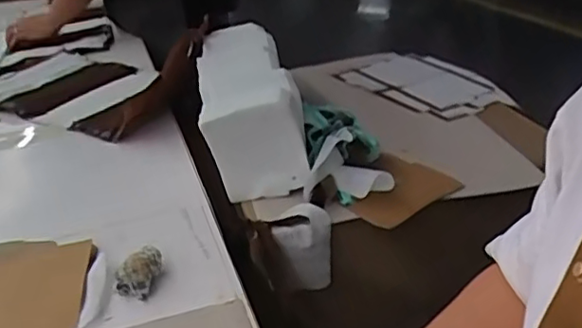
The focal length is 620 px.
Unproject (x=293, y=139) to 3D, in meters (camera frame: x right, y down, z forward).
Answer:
(0.003, -0.030, 0.761)

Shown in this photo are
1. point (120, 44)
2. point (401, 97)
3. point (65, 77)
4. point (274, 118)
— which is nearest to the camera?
point (274, 118)

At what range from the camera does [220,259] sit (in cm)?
63.3

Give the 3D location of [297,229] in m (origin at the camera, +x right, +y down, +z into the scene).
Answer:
(0.007, 0.075, 0.704)

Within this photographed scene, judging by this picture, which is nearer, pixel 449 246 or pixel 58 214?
pixel 449 246

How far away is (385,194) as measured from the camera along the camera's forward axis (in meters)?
0.724

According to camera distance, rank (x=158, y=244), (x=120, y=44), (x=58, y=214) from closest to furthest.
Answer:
(x=158, y=244)
(x=58, y=214)
(x=120, y=44)

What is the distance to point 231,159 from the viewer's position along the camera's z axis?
0.734 meters

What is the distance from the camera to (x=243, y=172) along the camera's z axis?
75.0 centimetres

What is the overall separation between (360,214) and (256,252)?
0.128 metres

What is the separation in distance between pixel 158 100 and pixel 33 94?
38.5 cm

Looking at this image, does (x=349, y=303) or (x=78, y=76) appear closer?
(x=349, y=303)

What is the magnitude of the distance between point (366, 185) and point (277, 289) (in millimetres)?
161

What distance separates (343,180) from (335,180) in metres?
0.030

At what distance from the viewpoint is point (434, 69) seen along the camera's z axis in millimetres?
1096

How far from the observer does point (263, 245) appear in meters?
0.712

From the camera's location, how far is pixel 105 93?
3.610ft

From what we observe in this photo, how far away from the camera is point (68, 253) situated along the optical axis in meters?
0.649

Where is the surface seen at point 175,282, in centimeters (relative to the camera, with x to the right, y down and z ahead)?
(-11.2, 11.5, 59.8)

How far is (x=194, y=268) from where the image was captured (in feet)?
2.036

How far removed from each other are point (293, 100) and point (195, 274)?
25.3cm

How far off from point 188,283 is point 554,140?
0.383 m

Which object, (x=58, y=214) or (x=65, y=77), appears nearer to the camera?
(x=58, y=214)
